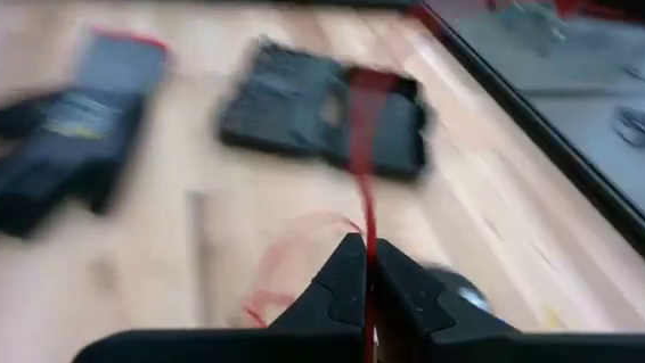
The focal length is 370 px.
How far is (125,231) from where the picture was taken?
0.244 meters

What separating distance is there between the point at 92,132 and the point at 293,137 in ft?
0.492

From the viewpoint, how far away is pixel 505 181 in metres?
0.346

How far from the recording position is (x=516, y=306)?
25.4 centimetres

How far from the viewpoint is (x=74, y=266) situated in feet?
0.731

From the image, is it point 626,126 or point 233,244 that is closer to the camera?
point 233,244

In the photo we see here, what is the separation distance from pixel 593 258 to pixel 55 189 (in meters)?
0.404

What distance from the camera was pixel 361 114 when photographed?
37.3 centimetres

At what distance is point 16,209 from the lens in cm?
22.6

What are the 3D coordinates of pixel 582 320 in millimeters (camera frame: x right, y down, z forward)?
(187, 100, 255)

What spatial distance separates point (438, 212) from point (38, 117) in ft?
1.045

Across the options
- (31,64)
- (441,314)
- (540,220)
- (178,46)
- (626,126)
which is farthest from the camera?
(626,126)

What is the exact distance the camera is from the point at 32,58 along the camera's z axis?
34.9cm

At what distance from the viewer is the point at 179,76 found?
0.369 m

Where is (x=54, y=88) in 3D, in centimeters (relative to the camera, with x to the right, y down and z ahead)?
(-21.9, -7.6, 30.8)

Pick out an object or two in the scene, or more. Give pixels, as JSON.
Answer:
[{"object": "red cord", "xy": [359, 153]}]

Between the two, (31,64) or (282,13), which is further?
(282,13)

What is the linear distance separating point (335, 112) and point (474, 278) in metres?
0.196
